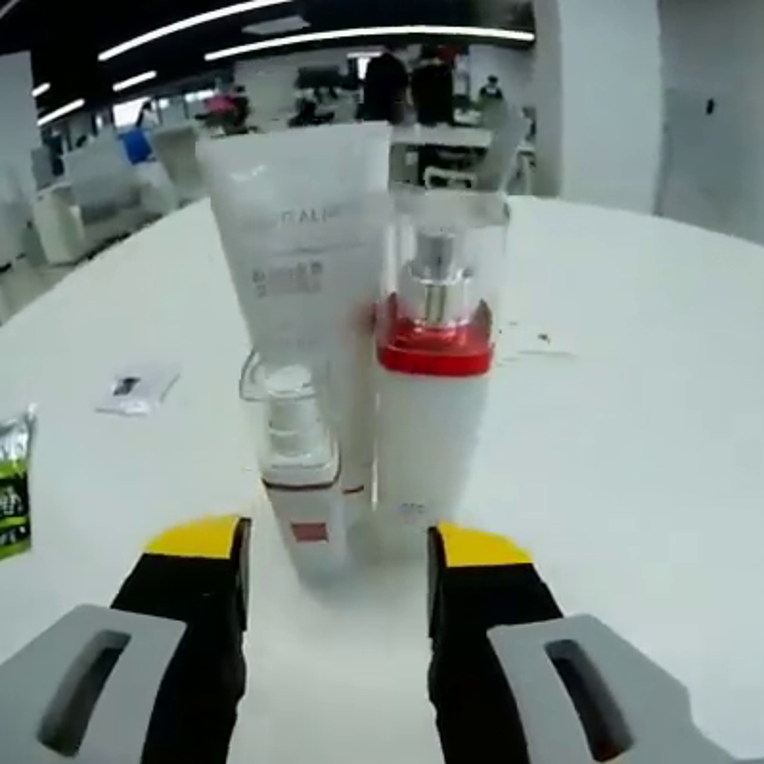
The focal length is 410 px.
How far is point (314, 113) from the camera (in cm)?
217.7
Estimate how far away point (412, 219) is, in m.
0.111
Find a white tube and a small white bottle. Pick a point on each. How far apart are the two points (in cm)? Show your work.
White tube: at (299, 194), depth: about 11.3 cm
Small white bottle: at (299, 462), depth: about 12.9 cm
Offset in the image plane: about 8.3 cm
Depth offset = 12.9 - 11.3 = 1.6 cm
Total distance = sqrt(offset in the image plane^2 + depth offset^2) = sqrt(8.3^2 + 1.6^2) = 8.5 cm
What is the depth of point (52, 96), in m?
3.356
